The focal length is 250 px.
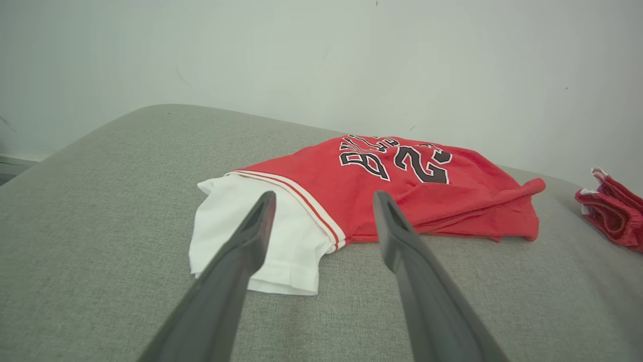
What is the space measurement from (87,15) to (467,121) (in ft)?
2.954

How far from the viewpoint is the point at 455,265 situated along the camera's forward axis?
243 mm

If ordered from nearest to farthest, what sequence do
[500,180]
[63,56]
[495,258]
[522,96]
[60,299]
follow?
1. [60,299]
2. [495,258]
3. [500,180]
4. [63,56]
5. [522,96]

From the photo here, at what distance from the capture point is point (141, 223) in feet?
0.698

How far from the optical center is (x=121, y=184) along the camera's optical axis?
24.6cm

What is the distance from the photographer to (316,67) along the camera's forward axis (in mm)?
550

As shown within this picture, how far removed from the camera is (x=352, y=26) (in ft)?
1.690

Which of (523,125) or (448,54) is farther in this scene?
(523,125)

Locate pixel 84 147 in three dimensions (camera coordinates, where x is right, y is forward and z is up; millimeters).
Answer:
(-299, 300, 34)

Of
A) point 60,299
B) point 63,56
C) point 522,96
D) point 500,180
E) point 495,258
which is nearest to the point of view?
point 60,299

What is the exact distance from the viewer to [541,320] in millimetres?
218

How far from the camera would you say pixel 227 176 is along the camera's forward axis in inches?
8.46

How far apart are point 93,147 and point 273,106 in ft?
1.184

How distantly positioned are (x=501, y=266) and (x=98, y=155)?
1.555 ft

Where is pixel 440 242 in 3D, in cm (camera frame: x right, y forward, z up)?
(12.9, 26.1, -7.3)

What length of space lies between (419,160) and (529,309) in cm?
18.8

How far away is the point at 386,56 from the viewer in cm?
54.8

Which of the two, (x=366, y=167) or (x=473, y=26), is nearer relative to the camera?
(x=366, y=167)

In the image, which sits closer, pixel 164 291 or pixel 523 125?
pixel 164 291

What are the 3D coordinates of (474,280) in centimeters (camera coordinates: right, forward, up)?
(15.0, 23.4, -10.4)

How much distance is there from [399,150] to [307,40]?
35.7 centimetres

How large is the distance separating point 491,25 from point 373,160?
1.685ft

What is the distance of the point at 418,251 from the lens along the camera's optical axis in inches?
2.80
